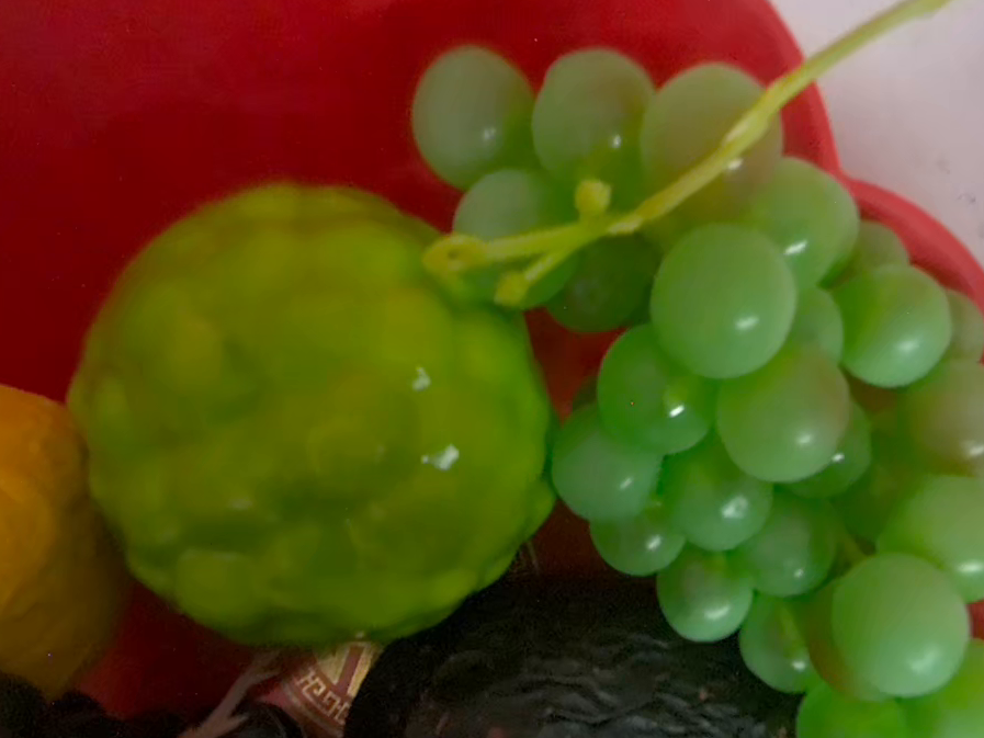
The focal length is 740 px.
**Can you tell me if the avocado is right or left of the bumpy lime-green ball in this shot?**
right

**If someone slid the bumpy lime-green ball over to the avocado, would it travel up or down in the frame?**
down

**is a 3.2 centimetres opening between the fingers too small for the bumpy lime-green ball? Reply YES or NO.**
YES

